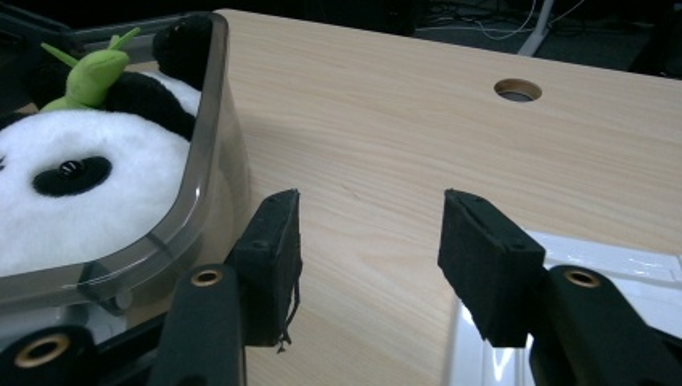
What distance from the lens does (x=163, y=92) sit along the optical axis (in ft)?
0.70

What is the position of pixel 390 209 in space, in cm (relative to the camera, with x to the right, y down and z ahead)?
(4.0, 1.4, 28.6)

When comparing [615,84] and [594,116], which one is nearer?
[594,116]

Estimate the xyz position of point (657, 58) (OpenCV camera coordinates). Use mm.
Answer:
(762, -323, 838)

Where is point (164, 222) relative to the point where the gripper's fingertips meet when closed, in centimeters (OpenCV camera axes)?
(-6.8, 0.4, 0.6)

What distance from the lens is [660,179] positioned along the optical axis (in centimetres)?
28.6

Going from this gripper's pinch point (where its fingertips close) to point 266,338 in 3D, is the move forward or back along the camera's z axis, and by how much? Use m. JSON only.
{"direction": "back", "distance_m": 0.037}

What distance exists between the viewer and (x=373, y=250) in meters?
0.26

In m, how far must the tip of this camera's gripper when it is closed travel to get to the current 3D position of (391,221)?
0.17

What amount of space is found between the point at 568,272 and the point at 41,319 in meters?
0.14

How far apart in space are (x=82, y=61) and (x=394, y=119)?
26.7cm

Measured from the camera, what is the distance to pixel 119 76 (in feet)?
0.68

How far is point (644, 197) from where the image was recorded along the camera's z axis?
275mm

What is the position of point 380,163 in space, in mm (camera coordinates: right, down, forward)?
(37, -27, 325)

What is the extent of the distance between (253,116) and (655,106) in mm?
420

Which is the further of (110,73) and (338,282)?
(338,282)

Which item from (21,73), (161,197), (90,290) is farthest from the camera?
(21,73)

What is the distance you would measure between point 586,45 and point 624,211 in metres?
1.92

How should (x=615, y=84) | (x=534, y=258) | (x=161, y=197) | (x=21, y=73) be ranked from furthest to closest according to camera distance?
(x=615, y=84) → (x=21, y=73) → (x=161, y=197) → (x=534, y=258)

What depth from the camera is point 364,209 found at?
0.29 meters

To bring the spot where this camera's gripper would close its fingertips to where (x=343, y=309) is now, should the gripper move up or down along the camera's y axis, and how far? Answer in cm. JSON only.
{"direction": "down", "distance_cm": 7.1}

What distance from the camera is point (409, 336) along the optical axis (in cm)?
21.5

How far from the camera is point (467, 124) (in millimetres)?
355

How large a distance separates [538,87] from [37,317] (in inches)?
17.91

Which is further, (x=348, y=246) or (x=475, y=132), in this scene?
(x=475, y=132)

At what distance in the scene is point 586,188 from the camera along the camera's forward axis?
0.28m

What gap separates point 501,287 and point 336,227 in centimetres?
21.2
